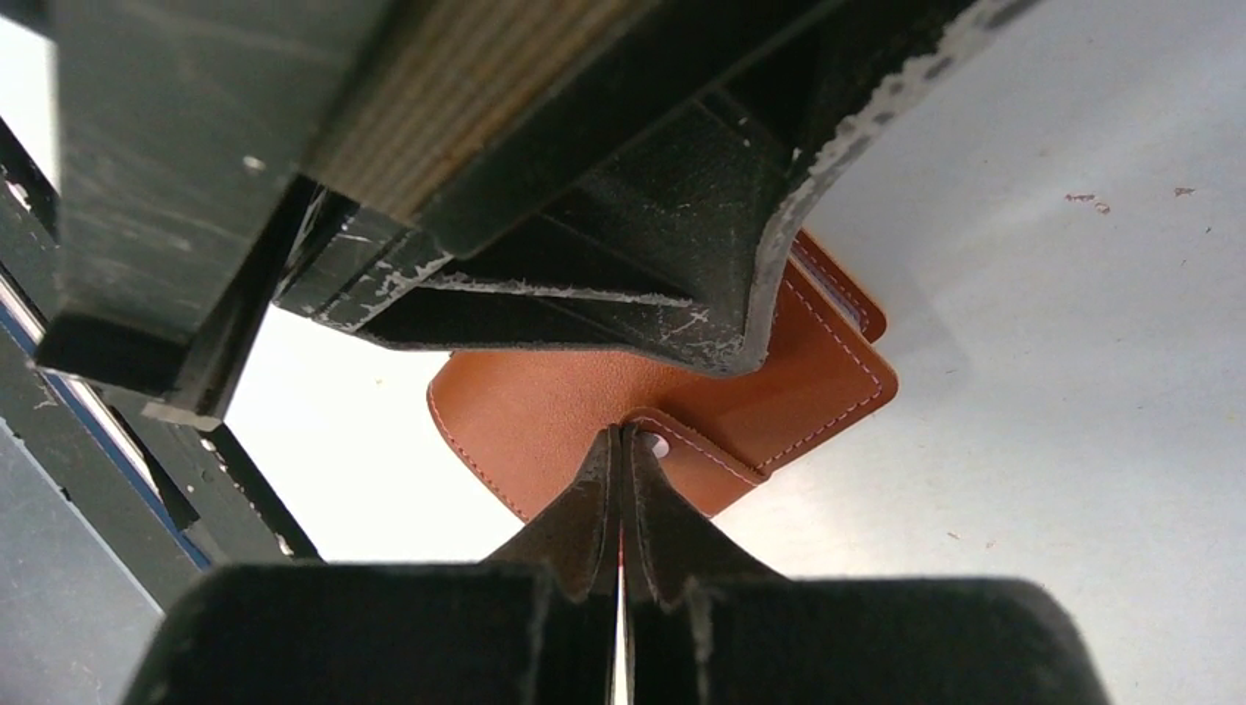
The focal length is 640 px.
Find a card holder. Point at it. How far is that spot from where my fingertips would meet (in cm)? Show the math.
Where the fingertips would meet: at (621, 424), depth ≈ 14.9 cm
Card holder: at (522, 411), depth ≈ 16.2 cm
Ahead = object depth - fingertip depth = 16.2 - 14.9 = 1.3 cm
Right of the fingertips ≈ -2.5 cm
Down from the fingertips ≈ -0.2 cm
Total distance = sqrt(ahead^2 + right^2 + down^2) = sqrt(1.3^2 + (-2.5)^2 + (-0.2)^2) = 2.8 cm
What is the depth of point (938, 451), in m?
0.155
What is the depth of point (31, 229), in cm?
23.3
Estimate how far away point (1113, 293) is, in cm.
12.7
